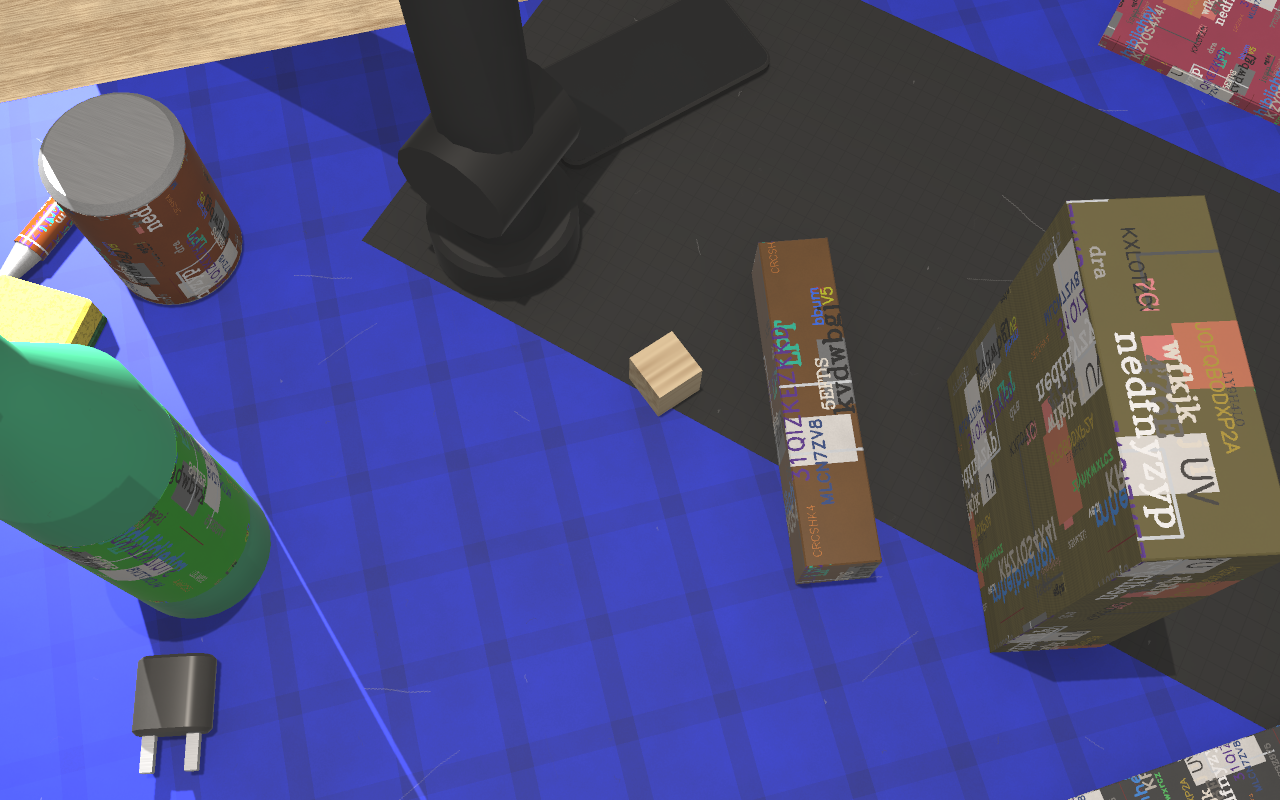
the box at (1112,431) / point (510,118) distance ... 308 mm
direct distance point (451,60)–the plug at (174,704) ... 343 mm
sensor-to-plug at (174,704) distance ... 602 mm
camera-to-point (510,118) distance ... 581 mm
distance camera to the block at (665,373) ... 663 mm
